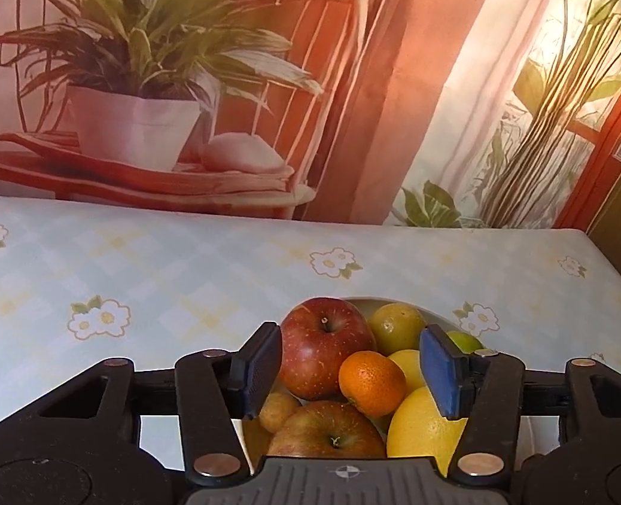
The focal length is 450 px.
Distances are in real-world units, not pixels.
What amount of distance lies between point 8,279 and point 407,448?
297 millimetres

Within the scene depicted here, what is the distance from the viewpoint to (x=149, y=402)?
0.09 m

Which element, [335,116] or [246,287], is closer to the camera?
[246,287]

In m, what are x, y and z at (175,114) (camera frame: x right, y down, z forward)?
(-0.137, -0.135, 0.418)

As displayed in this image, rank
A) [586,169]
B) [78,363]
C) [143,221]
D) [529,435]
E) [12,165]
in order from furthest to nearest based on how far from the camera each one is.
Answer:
[586,169]
[12,165]
[143,221]
[529,435]
[78,363]

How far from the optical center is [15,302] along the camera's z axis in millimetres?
272

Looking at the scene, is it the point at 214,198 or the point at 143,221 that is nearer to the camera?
the point at 143,221

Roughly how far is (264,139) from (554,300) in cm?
35.5

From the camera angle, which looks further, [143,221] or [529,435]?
[143,221]

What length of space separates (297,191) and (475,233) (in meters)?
0.22

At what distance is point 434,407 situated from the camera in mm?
193

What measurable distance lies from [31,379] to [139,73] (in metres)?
0.29

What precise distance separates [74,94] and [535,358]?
50.6 cm

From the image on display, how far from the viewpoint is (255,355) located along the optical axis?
0.11 metres

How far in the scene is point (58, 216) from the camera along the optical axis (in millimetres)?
348

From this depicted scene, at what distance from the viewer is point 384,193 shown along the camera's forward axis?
566 millimetres

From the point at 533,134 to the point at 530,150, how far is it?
0.03 metres

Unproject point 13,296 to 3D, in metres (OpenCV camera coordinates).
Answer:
(-0.219, 0.036, 0.275)

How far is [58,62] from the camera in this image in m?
0.36

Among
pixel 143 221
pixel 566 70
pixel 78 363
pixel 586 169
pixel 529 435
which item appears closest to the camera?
pixel 78 363

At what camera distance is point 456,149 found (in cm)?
53.2

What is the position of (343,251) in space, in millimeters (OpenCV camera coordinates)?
(30, -1, 408)

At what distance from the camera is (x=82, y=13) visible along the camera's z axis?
12.96 inches
